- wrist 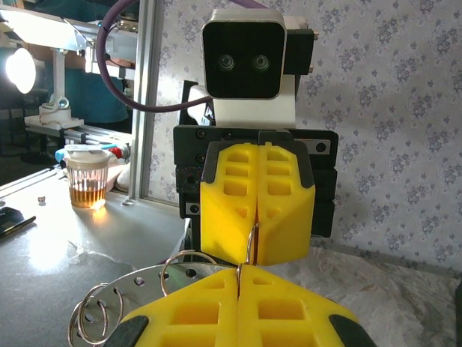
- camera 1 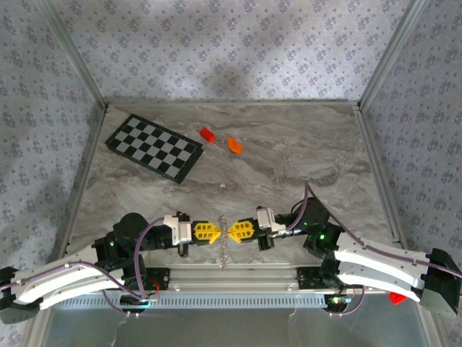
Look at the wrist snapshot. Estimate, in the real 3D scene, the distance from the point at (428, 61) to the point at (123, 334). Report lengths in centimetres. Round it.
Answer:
about 73 cm
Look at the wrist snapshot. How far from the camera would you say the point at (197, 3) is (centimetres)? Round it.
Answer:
about 63 cm
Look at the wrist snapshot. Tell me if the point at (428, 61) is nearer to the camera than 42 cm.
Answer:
no
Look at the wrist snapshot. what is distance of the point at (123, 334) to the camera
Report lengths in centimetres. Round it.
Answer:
about 6 cm
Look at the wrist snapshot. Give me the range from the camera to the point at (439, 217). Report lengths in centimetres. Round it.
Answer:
about 68 cm
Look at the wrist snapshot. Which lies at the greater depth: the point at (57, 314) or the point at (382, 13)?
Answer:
the point at (382, 13)
